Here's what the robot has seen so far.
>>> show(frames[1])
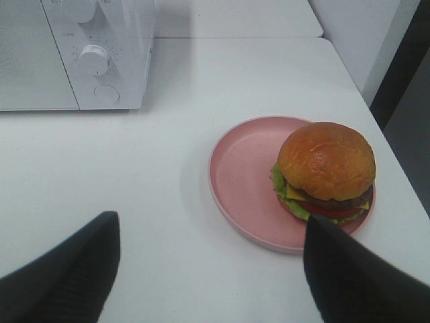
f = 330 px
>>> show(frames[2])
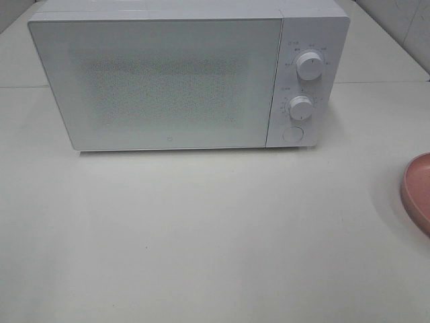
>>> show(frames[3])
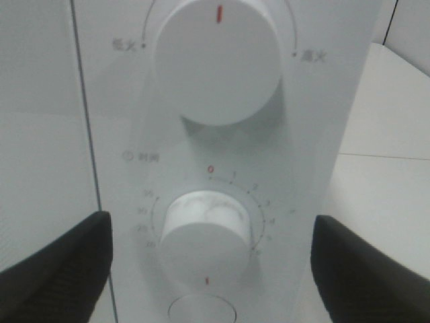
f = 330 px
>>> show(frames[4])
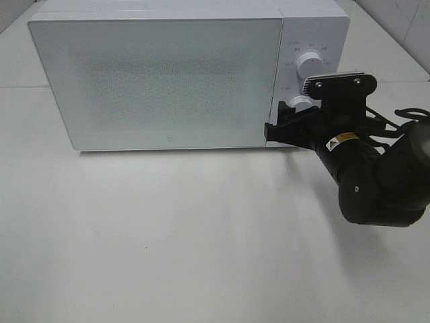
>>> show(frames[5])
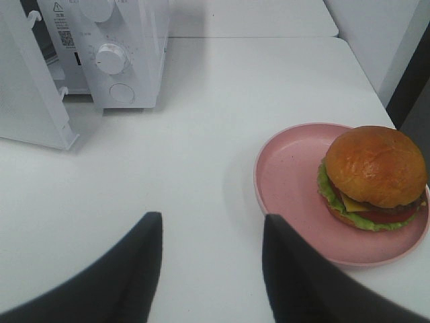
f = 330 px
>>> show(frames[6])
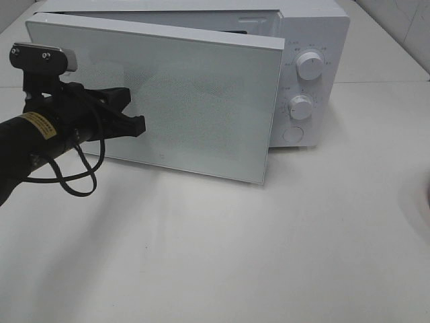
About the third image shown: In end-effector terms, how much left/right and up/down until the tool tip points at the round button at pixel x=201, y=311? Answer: Correction is 0.7 centimetres left and 6.7 centimetres down.
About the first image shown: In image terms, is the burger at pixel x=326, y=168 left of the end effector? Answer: No.
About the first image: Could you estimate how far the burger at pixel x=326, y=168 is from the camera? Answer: It's about 33.8 centimetres away.
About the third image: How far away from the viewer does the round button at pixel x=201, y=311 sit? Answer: I'd say 17.4 centimetres.
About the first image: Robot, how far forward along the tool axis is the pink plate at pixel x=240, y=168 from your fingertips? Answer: 31.6 centimetres along the approach axis.
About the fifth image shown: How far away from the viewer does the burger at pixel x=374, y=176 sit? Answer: It's about 33.4 centimetres away.
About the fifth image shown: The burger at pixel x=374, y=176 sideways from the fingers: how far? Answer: Approximately 16.1 centimetres right.
